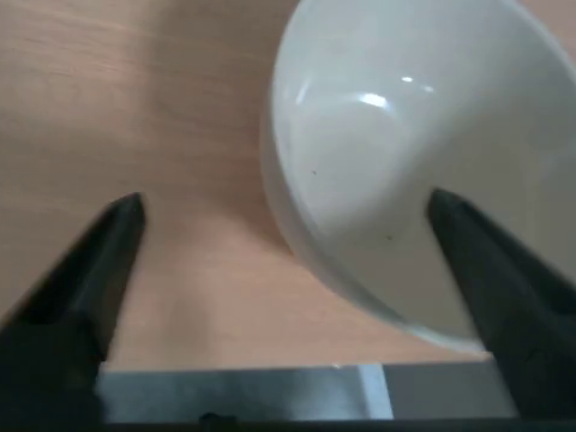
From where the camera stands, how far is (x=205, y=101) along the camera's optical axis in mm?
158

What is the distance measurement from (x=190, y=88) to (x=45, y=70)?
5.3 centimetres

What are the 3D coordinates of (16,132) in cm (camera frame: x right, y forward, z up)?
(-9.2, 12.4, 2.8)

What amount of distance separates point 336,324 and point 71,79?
0.14 meters

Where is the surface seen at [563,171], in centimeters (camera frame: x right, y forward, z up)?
(12.0, 17.9, 2.0)

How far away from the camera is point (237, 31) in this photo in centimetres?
17.5

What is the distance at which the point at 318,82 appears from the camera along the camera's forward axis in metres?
0.18

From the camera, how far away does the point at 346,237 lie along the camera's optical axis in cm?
17.4

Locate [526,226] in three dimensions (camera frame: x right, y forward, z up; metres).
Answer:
(0.109, 0.186, -0.005)

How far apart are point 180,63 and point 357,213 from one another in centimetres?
10.0

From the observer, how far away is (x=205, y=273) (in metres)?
0.16

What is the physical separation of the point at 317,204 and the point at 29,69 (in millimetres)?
121

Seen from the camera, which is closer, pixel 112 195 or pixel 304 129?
pixel 112 195

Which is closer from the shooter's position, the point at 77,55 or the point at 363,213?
the point at 77,55

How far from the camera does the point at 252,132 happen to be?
0.536 ft

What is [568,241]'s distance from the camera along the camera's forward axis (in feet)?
0.57

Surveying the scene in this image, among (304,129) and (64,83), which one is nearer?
(64,83)

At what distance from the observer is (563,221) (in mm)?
176

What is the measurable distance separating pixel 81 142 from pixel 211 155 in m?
0.05

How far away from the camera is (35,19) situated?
5.39 inches

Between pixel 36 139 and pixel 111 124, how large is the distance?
0.99 inches
